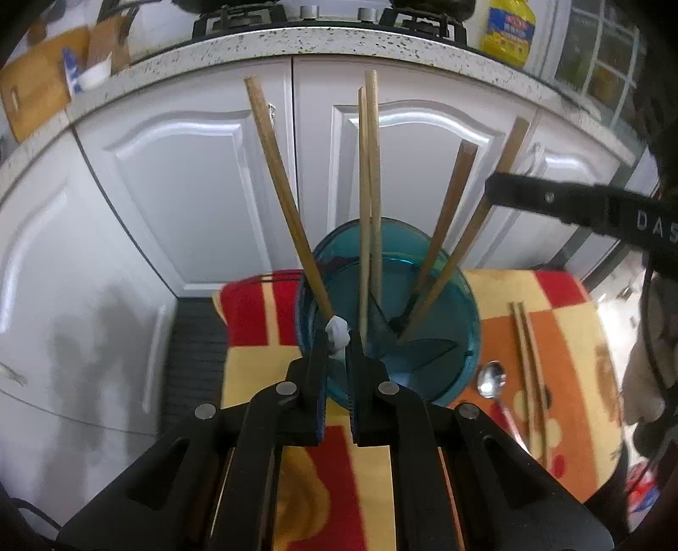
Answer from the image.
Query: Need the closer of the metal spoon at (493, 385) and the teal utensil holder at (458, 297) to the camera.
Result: the teal utensil holder
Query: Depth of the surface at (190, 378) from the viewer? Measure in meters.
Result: around 0.672 meters
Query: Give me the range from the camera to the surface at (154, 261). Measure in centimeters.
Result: around 61.1 centimeters
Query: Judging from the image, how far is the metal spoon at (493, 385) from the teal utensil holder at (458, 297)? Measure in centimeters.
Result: around 14.4 centimeters
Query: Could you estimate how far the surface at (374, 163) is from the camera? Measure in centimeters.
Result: around 13.6 centimeters
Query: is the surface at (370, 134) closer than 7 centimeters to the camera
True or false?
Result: false
